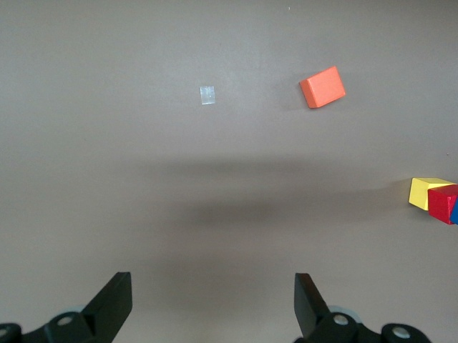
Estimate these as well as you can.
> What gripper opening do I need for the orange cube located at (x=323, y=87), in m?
Looks like 0.06 meters.
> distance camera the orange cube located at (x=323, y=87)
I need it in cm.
Somewhere near 44 centimeters.
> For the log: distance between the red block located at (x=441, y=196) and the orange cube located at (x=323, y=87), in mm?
Close to 264 millimeters.
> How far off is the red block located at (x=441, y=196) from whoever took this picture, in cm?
Close to 45 centimeters.
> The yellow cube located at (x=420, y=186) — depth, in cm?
Estimated at 50 centimeters.
